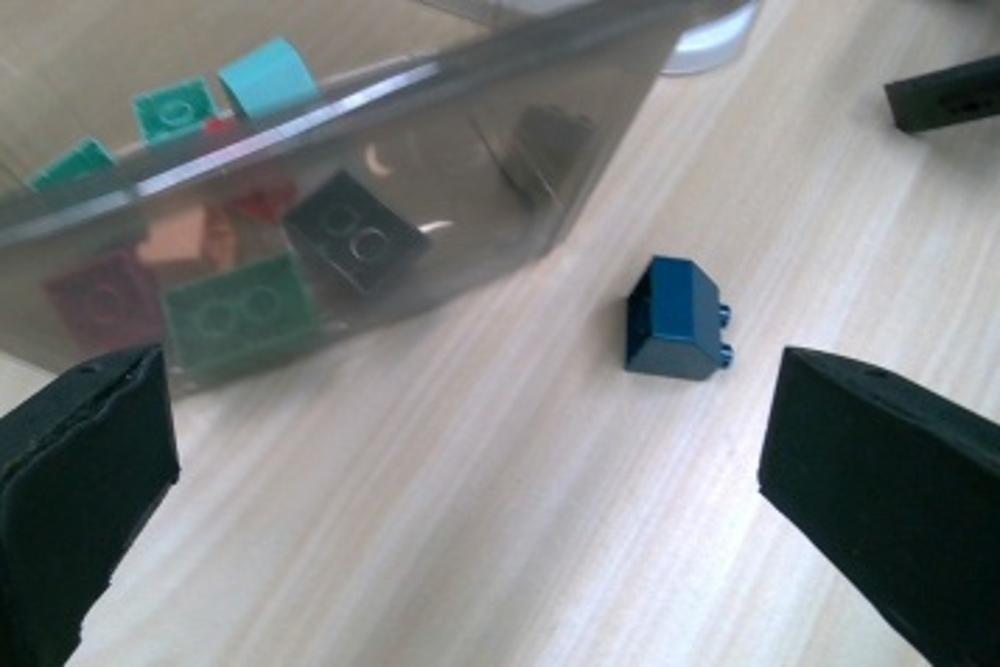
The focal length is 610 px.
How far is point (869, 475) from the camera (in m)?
0.073
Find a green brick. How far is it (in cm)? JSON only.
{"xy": [239, 315], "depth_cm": 18.2}
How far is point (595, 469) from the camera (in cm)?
21.2
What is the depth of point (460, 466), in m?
0.215
